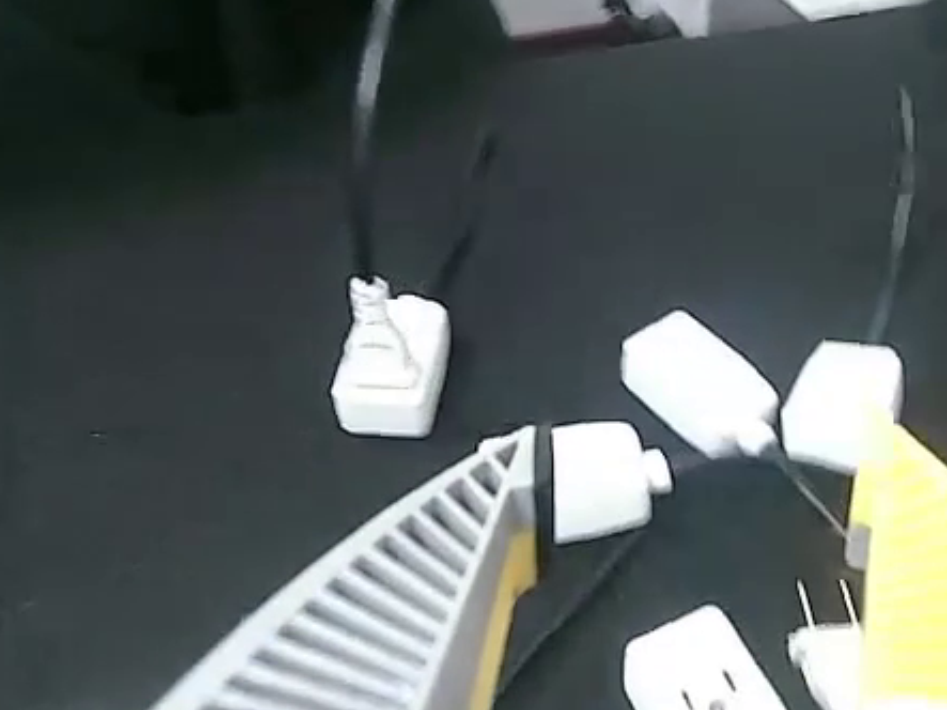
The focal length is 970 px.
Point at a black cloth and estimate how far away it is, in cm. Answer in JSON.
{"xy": [146, 460], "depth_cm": 31.2}
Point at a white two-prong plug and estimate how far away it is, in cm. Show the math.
Pixel: (394, 362)
Edge pixels: (379, 435), (402, 296)
Apparent size = √((402 − 379)² + (435 − 296)²) = 141 px
Actual size ≈ 4.9 cm
Distance from the camera = focal length × actual size / apparent size = 970 × 4.9 / 141 = 33.7 cm
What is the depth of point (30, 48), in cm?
43.2
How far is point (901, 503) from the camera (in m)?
0.102
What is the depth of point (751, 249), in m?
0.381
